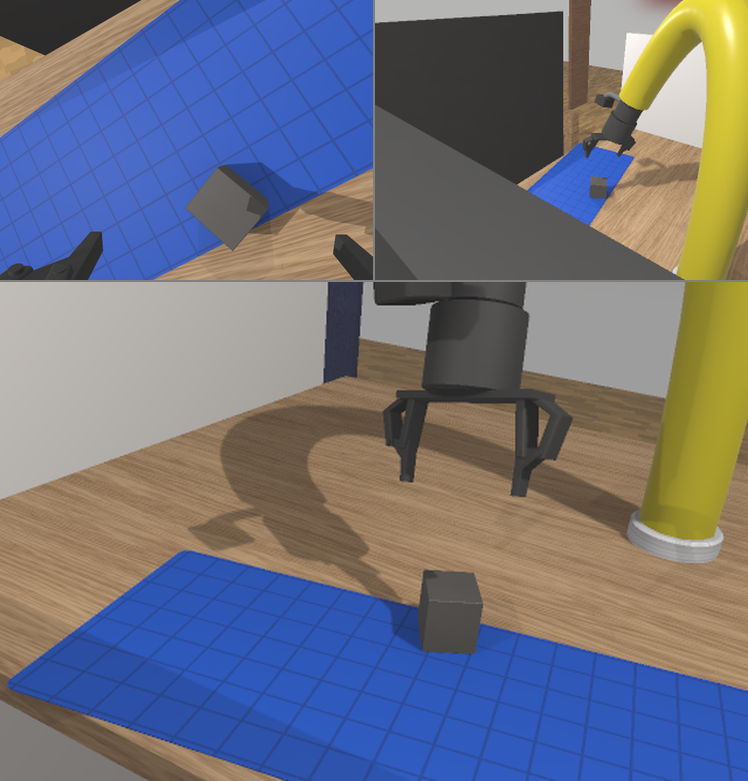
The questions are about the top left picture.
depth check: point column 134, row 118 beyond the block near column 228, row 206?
Yes
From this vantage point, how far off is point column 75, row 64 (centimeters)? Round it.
Close to 29 cm.
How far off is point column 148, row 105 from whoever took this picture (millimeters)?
265 mm or so.
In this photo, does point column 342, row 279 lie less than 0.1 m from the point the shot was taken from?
No
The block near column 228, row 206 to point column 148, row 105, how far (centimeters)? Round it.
~13 cm
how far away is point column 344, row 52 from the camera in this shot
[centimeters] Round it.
Maybe 22 cm.
